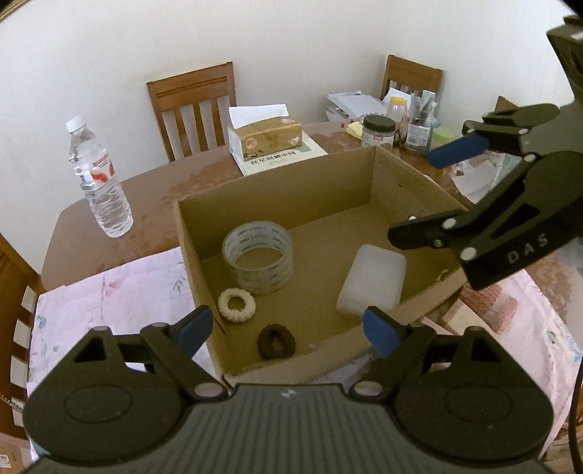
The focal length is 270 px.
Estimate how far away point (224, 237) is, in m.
0.353
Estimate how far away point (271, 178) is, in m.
0.327
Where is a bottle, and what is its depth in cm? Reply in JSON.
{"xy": [92, 163], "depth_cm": 31.7}
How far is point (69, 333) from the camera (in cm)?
27.0
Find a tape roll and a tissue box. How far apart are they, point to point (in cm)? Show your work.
Tape roll: pixel (259, 234), depth ≈ 35.3 cm
Tissue box: pixel (258, 139), depth ≈ 48.9 cm
Difference in the image plane ≈ 19.0 cm
Depth difference = 48.9 - 35.3 = 13.6 cm
Total distance = sqrt(difference in the image plane^2 + depth difference^2) = sqrt(19.0^2 + 13.6^2) = 23.4 cm
